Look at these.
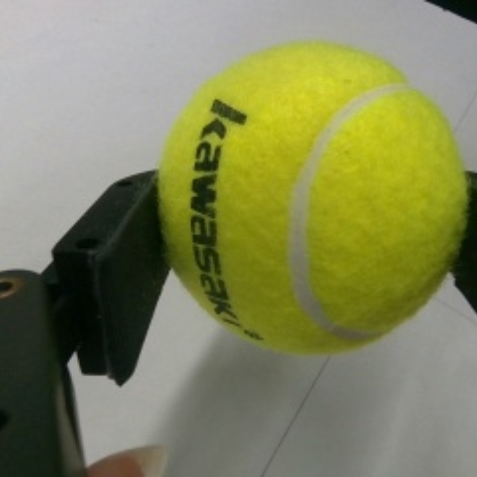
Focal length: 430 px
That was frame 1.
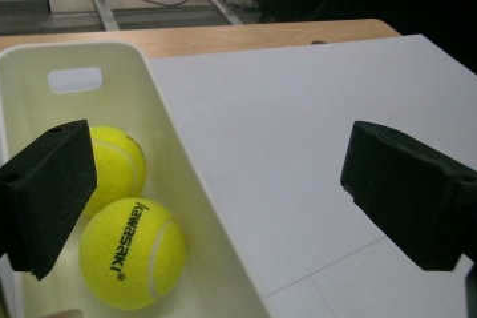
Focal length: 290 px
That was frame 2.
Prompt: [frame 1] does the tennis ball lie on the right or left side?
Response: Right

